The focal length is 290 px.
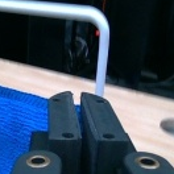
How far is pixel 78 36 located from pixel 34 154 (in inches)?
78.34

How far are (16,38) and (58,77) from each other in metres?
1.066

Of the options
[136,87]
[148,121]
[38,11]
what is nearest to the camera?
[38,11]

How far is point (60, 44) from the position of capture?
66.12 inches

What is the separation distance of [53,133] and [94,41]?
82.16 inches

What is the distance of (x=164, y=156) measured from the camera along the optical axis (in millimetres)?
380

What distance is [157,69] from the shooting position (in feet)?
6.923

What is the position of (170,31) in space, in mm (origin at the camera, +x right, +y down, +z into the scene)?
(542, -365, 1992)

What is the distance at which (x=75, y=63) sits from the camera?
76.90 inches

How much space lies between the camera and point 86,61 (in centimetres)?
202.9

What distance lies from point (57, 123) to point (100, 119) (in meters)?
0.013

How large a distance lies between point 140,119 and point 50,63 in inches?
52.38

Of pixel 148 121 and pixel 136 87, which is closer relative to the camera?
pixel 148 121

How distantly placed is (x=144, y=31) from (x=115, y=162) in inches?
61.77

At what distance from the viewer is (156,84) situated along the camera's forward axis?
2.050 m

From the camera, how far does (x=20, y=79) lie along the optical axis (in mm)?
565

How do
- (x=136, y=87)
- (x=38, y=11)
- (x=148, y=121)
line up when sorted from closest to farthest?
(x=38, y=11) < (x=148, y=121) < (x=136, y=87)

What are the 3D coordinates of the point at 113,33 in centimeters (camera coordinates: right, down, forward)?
(18.1, -37.1, 207.5)

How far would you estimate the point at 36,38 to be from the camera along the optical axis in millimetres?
1582

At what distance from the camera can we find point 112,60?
2089 mm

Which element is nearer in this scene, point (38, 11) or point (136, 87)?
point (38, 11)

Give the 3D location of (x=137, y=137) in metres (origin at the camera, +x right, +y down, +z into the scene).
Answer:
(0.071, 0.072, 0.413)
